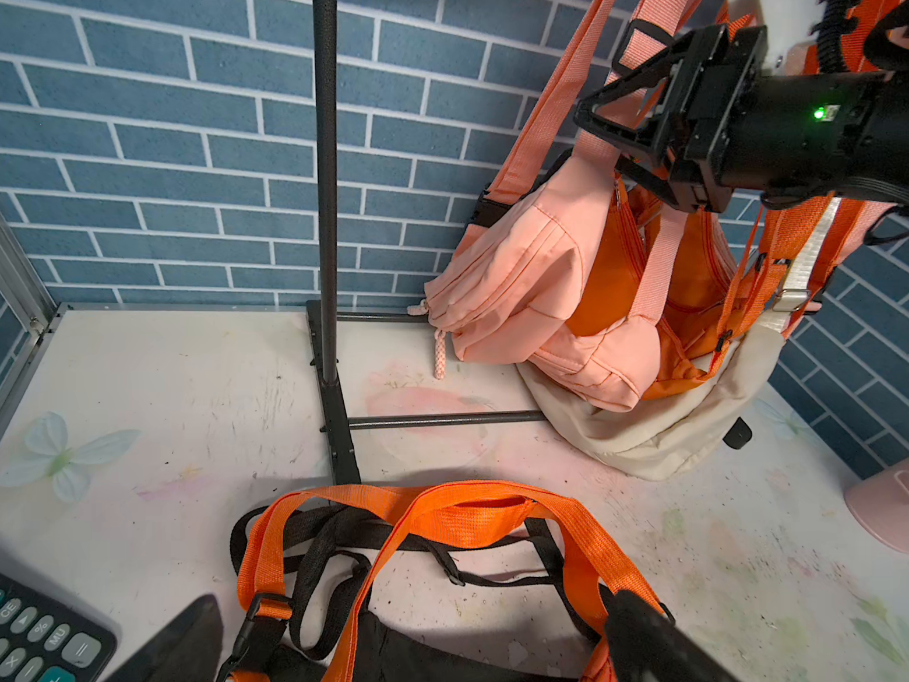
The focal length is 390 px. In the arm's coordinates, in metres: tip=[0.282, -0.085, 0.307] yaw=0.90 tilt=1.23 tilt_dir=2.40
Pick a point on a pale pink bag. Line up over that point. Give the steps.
Pale pink bag: at (521, 285)
Where the gripper would land: below the image
Error right in the image ≈ 0.118 m
Error up in the image ≈ 0.278 m
Image right, in the arm's axes = (cos(yaw), sin(yaw)) = (cos(0.90), sin(0.90)) = (0.622, 0.783)
Image up, in the arm's axes = (-sin(yaw), cos(yaw)) = (-0.783, 0.622)
Move = error right × image right + error up × image up = 0.118 × (0.622, 0.783) + 0.278 × (-0.783, 0.622) = (-0.144, 0.265) m
New position = tip + move = (0.282, -0.085) + (-0.144, 0.265) = (0.138, 0.180) m
Distance to move = √((-0.144)² + 0.265²) = 0.302 m
Lined up to begin with (within 0.02 m)? 0.302 ≥ 0.02, so no
